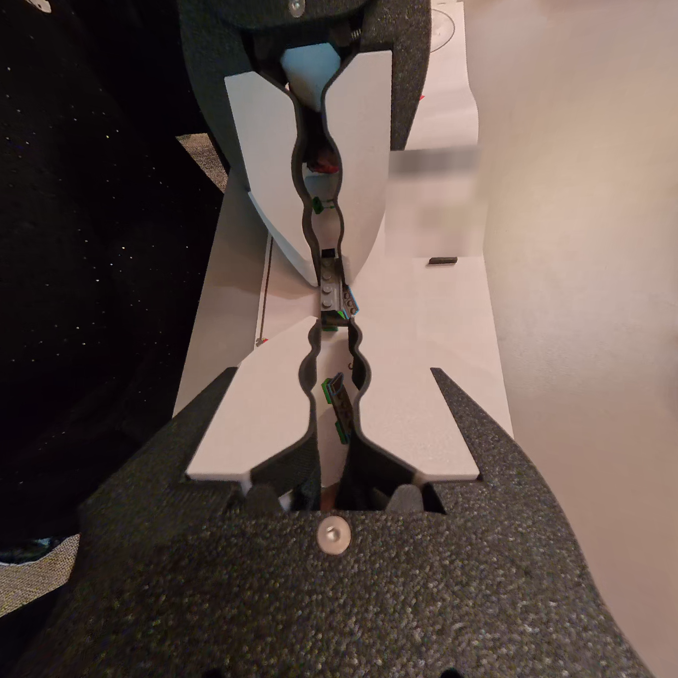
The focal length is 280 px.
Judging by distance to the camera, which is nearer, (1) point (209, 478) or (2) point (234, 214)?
(1) point (209, 478)

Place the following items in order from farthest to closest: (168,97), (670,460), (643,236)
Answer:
1. (168,97)
2. (643,236)
3. (670,460)

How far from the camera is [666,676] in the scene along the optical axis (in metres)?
0.10

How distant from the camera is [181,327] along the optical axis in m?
0.21

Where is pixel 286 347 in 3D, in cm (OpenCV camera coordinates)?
(-1.9, 0.3, 10.4)

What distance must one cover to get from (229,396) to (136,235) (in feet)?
0.61

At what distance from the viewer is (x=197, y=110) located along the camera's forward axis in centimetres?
25.3

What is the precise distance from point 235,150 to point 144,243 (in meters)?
0.12

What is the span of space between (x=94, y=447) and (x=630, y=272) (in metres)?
0.34

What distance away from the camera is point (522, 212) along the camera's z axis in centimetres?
16.2

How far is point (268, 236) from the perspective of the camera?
0.597 ft

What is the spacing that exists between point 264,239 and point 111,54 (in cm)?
18.5

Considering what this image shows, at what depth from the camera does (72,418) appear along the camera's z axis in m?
0.19

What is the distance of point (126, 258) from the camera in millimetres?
196

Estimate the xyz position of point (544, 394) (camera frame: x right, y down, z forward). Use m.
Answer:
(0.094, 0.025, 0.130)

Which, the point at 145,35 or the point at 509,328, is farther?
the point at 145,35

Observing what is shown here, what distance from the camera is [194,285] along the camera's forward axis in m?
0.21

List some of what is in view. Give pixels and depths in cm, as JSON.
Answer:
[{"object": "grey plate", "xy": [328, 290], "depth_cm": 15.2}]
